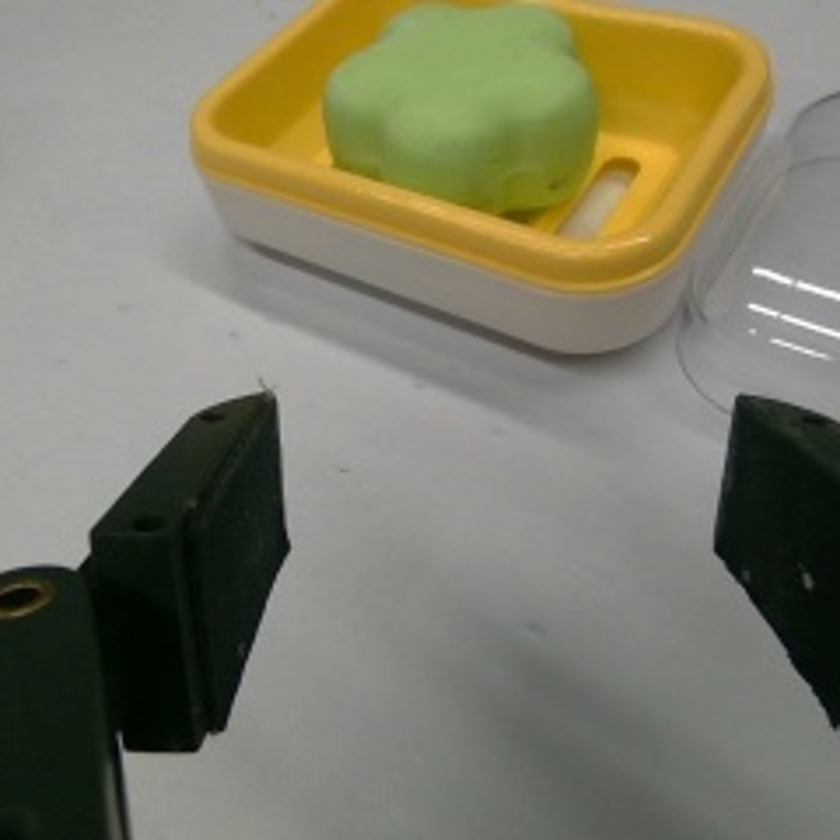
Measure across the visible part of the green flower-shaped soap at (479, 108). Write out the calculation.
Actual size ~ 6.3 cm
Edges: (323, 108), (596, 108)
Size in pixels = 596 - 323 = 273 px
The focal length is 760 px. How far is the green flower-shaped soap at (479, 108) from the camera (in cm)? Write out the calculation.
Distance = focal length * actual size / size in pixels = 760 * 6.3 / 273 = 17.5 cm
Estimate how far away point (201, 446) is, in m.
0.085
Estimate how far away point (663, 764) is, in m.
0.127
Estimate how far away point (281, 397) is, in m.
0.183
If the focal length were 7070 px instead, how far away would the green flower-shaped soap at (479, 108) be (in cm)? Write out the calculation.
Distance = focal length * actual size / size in pixels = 7070 * 6.3 / 273 = 163.2 cm
